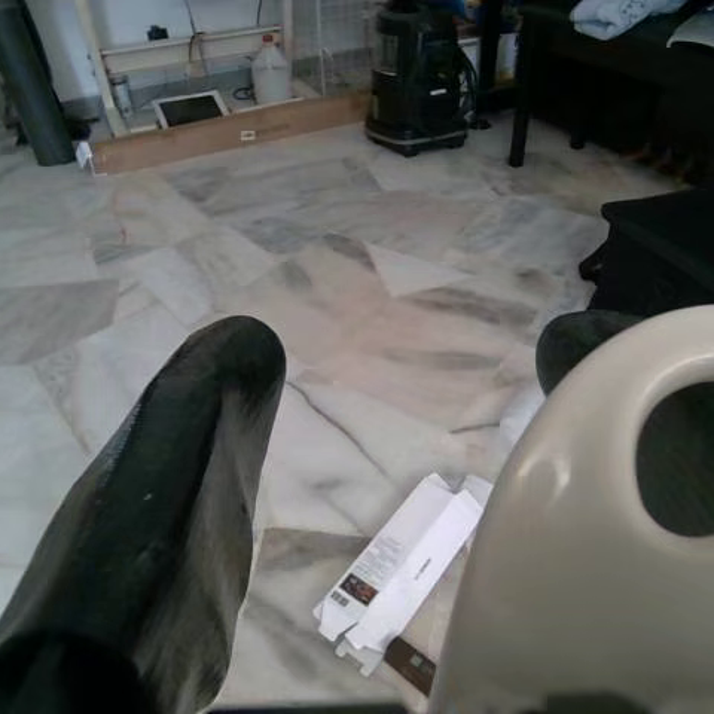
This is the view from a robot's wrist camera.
Q1. how wide would u say the flattened carton is
A: 0.104 m
B: 0.178 m
C: 0.036 m
D: 0.061 m
A1. A

Q2. What depth would a depth sensor at the camera report for the flattened carton?
A: 1.418 m
B: 0.837 m
A2. B

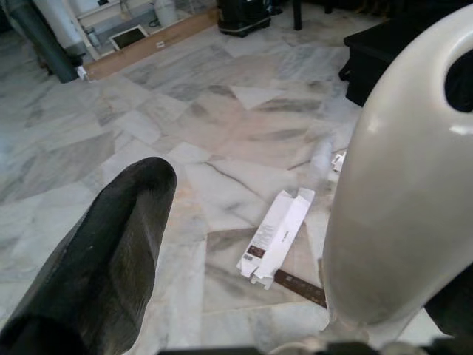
Q3. how wide would u say the flattened white carton is
A: 0.107 m
B: 0.031 m
C: 0.197 m
D: 0.058 m
A3. A

Q4. What depth would a depth sensor at the camera report for the flattened white carton?
A: 0.863 m
B: 4.463 m
C: 1.493 m
D: 2.581 m
A4. A

